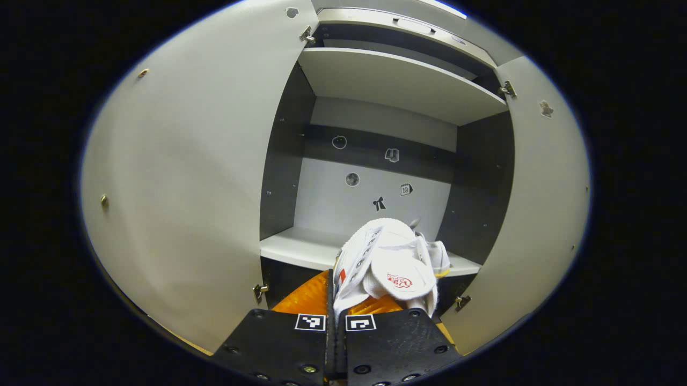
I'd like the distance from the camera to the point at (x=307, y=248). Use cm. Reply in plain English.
The estimated depth of the point at (x=307, y=248) from the camera is 32.5 cm.
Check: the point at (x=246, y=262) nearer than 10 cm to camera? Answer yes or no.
no
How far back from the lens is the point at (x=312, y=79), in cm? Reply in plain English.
The estimated depth of the point at (x=312, y=79) from the camera is 34.2 cm.
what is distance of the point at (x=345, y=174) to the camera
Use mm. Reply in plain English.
The distance between the lens and the point at (x=345, y=174) is 501 mm.
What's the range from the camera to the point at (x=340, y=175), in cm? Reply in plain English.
The distance from the camera to the point at (x=340, y=175) is 50.3 cm.
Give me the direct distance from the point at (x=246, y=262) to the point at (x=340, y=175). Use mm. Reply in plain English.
Straight-line distance, the point at (x=246, y=262) to the point at (x=340, y=175): 371 mm.
